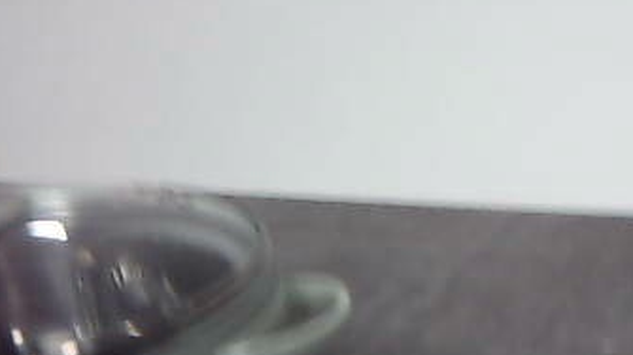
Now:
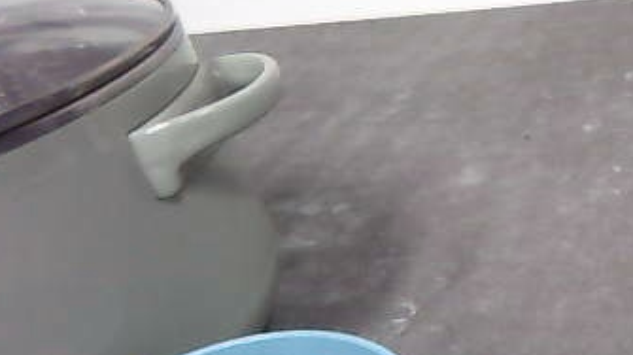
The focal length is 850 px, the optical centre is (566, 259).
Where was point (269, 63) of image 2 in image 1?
[341, 294]
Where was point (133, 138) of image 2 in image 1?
[215, 353]
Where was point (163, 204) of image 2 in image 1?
out of view
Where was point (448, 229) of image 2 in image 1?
out of view
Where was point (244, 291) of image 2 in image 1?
out of view
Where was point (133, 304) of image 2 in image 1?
out of view
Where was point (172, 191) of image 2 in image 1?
out of view
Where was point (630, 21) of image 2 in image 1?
out of view
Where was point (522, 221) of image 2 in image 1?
out of view
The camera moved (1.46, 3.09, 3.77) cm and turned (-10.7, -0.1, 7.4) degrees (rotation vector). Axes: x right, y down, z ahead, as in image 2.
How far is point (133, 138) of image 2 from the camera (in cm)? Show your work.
Match in image 1: (215, 353)
Lens distortion: small
Corrected for the turn = (215, 353) rotated by (10.7, 0.1, -7.4) degrees = (224, 238)
Parallax in y = 238 - 138 = 100 px
Pixels from centre = 238 - 259 = -21 px
Depth = (focal length × move down - pixels from centre × move ahead) / parallax = (850 × 3.09 - (-21) × 3.77) / 100 = (2626.5 - (-79.17)) / 100 = 2705.67 / 100 = 27.1 cm
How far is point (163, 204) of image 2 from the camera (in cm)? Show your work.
Match in image 1: out of view, so can't triangulate
Depth by eye ≈ 29.0 cm
